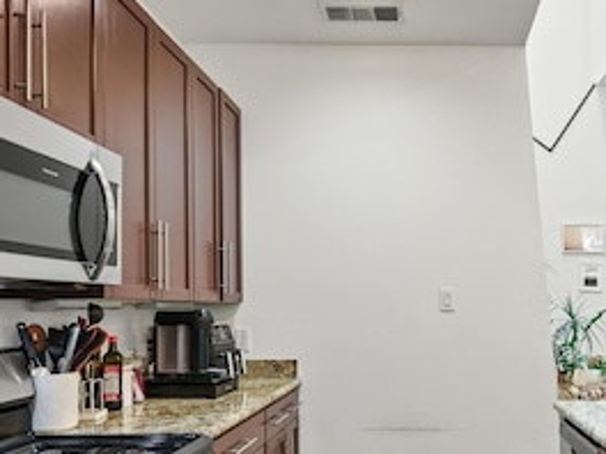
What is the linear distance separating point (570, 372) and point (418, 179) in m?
1.53

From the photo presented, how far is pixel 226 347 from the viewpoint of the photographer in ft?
10.0

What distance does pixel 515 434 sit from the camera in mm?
3200

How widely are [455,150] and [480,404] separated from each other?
133 centimetres

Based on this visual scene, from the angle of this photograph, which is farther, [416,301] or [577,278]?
[577,278]

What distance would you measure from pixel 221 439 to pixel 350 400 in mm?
1345

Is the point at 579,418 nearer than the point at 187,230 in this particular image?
Yes

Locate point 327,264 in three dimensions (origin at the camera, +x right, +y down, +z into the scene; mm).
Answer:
(143, 207, 3470)

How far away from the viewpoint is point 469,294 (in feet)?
10.9

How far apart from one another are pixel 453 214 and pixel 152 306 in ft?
5.03

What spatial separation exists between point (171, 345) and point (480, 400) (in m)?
1.55

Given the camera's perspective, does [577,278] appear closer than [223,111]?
No

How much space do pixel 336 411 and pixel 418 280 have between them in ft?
2.65

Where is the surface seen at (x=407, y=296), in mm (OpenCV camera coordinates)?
(553, 370, 3384)

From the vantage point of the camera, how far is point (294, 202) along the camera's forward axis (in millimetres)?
3528

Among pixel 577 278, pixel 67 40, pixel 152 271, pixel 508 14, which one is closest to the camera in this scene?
pixel 67 40

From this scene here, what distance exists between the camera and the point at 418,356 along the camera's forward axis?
334cm

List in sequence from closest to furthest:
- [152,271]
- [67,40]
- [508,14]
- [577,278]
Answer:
[67,40], [152,271], [508,14], [577,278]

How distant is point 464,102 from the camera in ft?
11.2

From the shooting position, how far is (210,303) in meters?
3.26

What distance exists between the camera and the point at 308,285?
3.48 metres

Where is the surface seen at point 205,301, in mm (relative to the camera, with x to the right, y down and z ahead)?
(-402, 338, 2982)

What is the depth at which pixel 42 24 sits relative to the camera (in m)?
1.86
